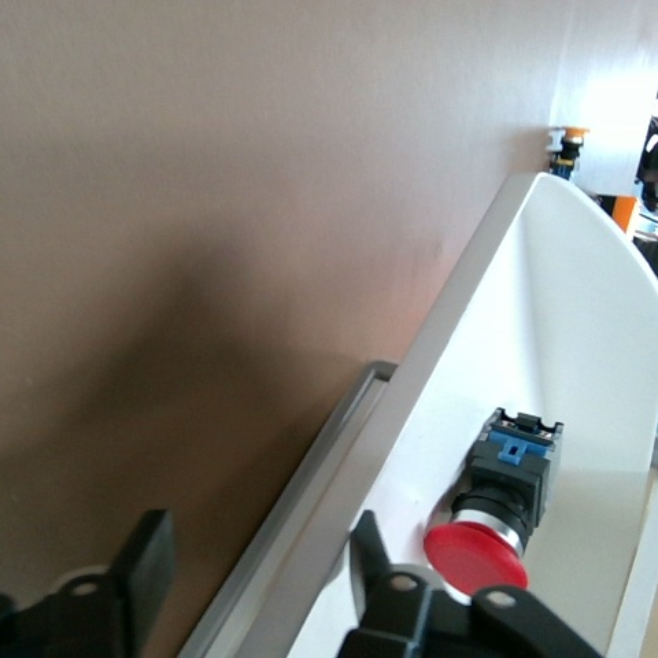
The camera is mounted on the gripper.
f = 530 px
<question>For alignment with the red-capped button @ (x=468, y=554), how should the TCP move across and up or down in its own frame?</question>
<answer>7 cm right; 2 cm down</answer>
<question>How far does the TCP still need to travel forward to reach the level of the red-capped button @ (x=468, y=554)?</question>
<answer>3 cm</answer>
